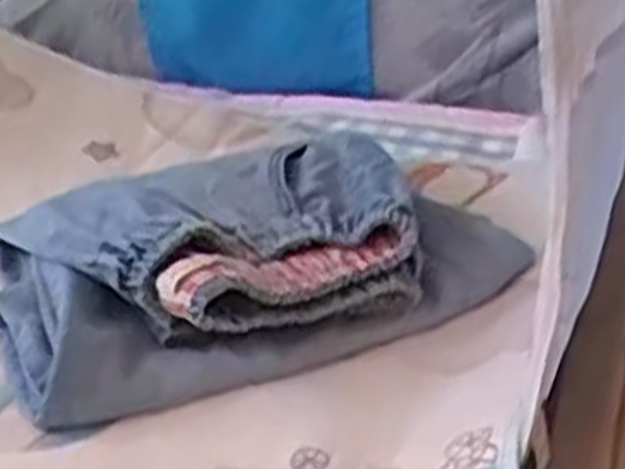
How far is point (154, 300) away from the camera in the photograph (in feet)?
2.207

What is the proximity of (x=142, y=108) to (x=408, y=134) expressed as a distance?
0.719 ft

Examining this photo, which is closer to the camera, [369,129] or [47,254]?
[47,254]

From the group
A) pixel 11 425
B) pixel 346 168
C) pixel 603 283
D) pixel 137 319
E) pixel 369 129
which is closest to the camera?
pixel 11 425

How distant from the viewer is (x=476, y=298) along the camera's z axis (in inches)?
28.81

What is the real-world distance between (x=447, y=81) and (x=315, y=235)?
34.6cm

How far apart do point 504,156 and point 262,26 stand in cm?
25.8

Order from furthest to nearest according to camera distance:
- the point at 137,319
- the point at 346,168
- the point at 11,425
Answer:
1. the point at 346,168
2. the point at 137,319
3. the point at 11,425

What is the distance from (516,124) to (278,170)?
0.221 metres

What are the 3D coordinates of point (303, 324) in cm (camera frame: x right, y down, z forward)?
(-0.5, 5.2, 68.4)

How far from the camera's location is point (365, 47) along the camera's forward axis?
39.87 inches

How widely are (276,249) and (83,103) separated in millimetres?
315

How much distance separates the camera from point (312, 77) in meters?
1.052

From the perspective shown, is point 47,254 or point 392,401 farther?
point 47,254

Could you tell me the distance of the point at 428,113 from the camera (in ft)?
3.203

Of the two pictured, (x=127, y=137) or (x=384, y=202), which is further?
(x=127, y=137)

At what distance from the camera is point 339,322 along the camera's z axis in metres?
0.700

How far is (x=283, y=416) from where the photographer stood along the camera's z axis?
2.063ft

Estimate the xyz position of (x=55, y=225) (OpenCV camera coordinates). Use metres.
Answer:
(-0.160, -0.006, 0.727)

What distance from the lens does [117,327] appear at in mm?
679

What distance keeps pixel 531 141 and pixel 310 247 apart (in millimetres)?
250

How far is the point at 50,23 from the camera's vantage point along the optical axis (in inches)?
44.25

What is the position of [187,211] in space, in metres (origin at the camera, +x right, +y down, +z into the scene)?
(-0.080, -0.015, 0.747)
